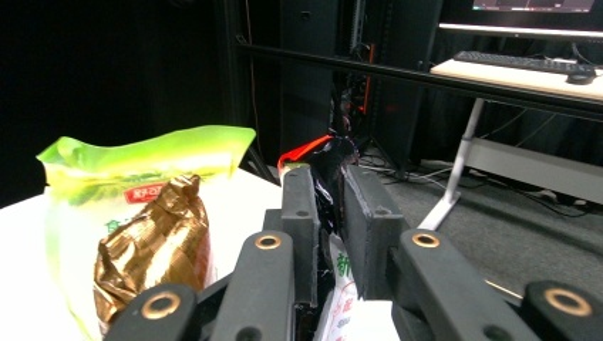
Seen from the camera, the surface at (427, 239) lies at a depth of 7 cm.
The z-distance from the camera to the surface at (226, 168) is 26 cm.
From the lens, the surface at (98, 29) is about 98 cm away.
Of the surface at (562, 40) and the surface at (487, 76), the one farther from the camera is the surface at (562, 40).
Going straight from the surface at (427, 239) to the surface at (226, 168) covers 21 cm.
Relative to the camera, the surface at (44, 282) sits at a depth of 33 cm.
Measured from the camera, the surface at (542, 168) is 134 cm away.
